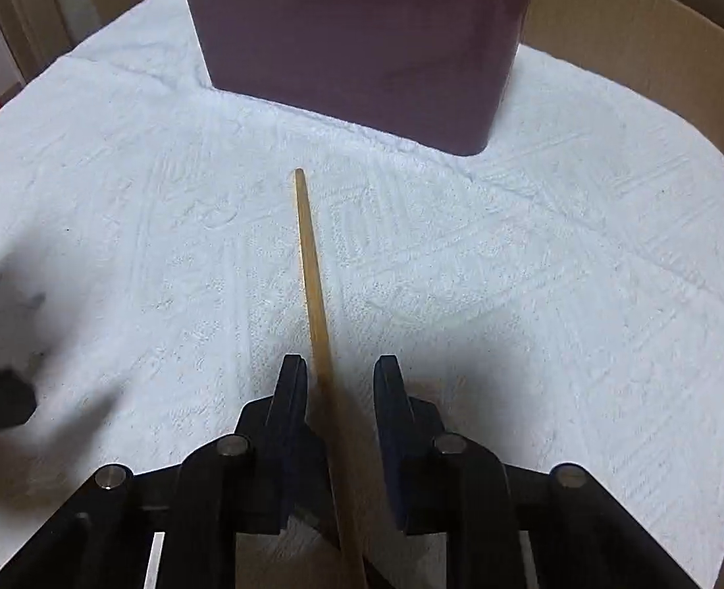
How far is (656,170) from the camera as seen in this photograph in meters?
0.193

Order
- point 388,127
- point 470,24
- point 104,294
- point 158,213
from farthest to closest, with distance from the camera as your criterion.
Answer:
point 388,127
point 158,213
point 104,294
point 470,24

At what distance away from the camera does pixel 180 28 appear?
270mm

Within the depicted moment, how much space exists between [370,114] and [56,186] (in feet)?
0.613

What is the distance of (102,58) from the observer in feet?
0.836

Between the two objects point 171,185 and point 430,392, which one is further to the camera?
point 171,185

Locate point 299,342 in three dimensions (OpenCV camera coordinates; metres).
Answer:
(-0.023, 0.017, 0.145)

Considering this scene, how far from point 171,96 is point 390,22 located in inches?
6.15

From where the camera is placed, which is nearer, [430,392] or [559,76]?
[430,392]

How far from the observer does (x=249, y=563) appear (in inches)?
4.19

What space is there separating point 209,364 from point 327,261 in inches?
2.40

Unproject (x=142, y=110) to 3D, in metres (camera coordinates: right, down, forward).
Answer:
(-0.140, -0.116, 0.213)

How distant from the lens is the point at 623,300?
0.153 meters

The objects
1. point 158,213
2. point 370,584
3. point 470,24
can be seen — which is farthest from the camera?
point 158,213

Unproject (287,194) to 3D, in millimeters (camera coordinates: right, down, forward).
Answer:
(-34, -45, 178)

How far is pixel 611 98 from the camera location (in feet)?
0.740

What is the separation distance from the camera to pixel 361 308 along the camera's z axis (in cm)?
15.2

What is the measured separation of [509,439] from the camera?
0.420 ft

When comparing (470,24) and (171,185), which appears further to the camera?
(171,185)

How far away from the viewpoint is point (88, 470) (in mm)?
116

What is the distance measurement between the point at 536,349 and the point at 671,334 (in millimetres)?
74

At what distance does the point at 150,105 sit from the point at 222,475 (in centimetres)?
23.8

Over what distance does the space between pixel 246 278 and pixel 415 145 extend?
0.108 meters
